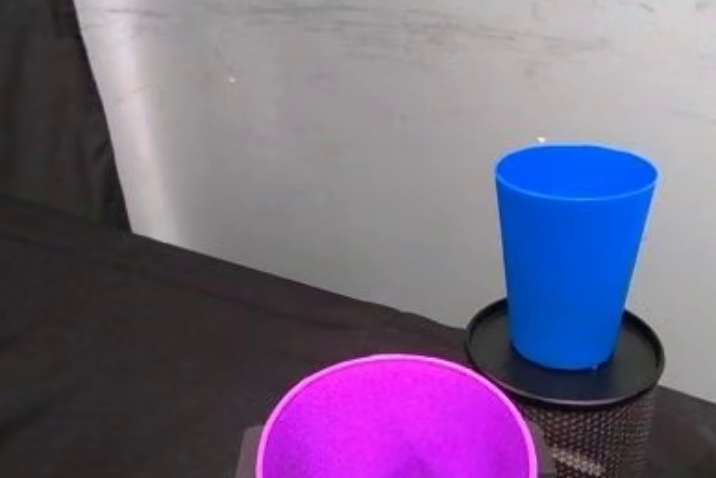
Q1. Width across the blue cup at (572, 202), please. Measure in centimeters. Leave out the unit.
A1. 5.0

